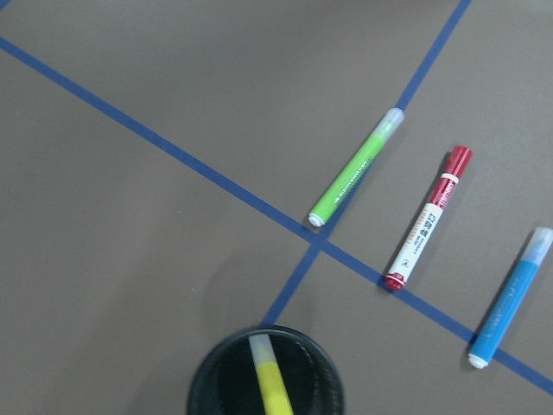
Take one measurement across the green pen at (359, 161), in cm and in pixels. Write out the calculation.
Actual span ~ 13.6 cm
Endpoints: (312, 224), (400, 109)
Span in the image = sqrt((400 - 312)**2 + (224 - 109)**2) = 145 px
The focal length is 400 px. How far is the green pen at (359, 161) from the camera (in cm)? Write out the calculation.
Distance from the camera = focal length * actual span / span in the image = 400 * 13.6 / 145 = 37.5 cm
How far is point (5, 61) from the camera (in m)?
0.390
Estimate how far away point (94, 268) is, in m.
0.340
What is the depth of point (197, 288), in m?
0.337
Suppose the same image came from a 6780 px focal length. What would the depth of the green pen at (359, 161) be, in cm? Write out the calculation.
Distance from the camera = focal length * actual span / span in the image = 6780 * 13.6 / 145 = 635.9 cm
